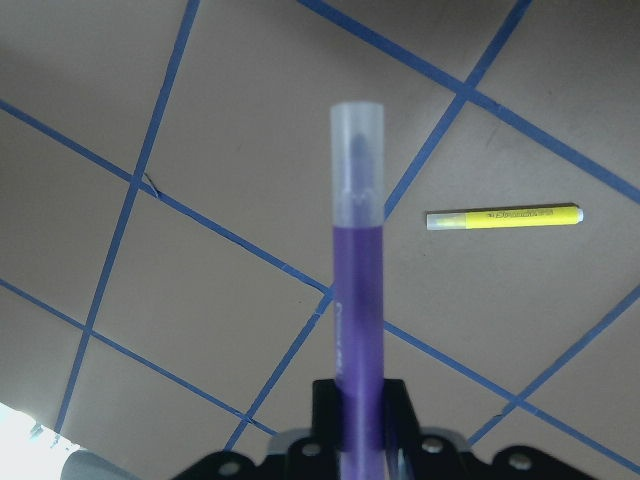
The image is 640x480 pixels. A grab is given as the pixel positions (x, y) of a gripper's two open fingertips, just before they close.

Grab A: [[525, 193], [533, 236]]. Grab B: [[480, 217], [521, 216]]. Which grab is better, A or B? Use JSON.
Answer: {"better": "A", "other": "too_narrow"}

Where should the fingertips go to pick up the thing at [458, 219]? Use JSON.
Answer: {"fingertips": [[500, 234], [501, 198]]}

